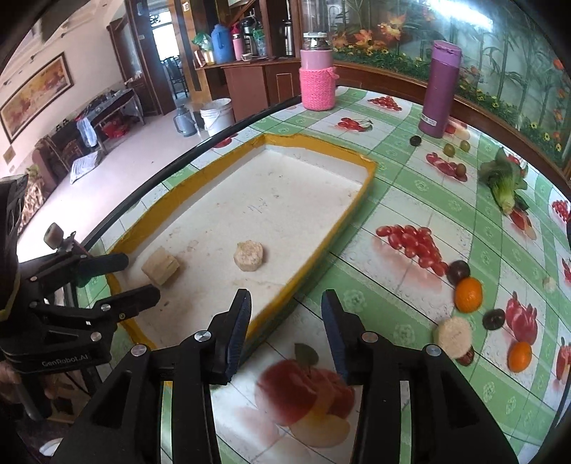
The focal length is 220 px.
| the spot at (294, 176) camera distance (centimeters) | 28.5 |
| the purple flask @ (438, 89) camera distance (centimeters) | 26.9 |
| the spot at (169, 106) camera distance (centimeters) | 283.1 |
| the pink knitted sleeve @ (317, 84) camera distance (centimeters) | 36.7 |
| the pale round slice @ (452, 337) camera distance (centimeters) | 12.1 |
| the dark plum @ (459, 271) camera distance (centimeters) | 16.4 |
